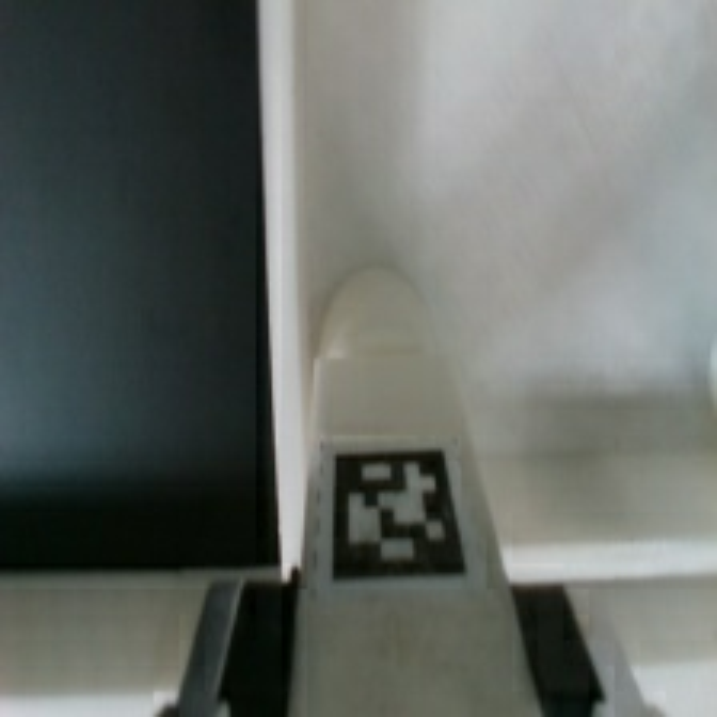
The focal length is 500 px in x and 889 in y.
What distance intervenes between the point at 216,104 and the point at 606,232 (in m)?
0.11

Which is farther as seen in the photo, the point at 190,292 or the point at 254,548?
the point at 254,548

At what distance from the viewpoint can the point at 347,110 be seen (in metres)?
0.13

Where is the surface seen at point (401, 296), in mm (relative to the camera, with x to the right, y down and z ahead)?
(10, -9, 137)

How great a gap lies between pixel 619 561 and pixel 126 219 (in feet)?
0.47

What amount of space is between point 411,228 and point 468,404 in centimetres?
3.6

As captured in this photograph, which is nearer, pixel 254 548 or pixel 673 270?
pixel 673 270

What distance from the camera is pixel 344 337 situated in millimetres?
135

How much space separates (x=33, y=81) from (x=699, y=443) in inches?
7.74

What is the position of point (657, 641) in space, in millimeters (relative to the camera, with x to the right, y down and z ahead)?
(87, 48, 149)

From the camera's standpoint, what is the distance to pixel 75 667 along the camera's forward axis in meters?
0.14

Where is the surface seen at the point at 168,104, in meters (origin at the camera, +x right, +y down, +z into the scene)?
(-0.050, -0.036, 0.131)

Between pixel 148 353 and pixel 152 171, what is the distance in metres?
0.03

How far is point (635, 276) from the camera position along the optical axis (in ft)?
0.47

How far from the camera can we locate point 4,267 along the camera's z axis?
0.459ft

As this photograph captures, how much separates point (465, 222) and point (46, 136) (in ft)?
0.36

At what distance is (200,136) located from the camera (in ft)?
0.43

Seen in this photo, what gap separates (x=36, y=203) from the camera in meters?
0.14

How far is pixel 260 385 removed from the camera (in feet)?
0.49

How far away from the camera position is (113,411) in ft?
0.49
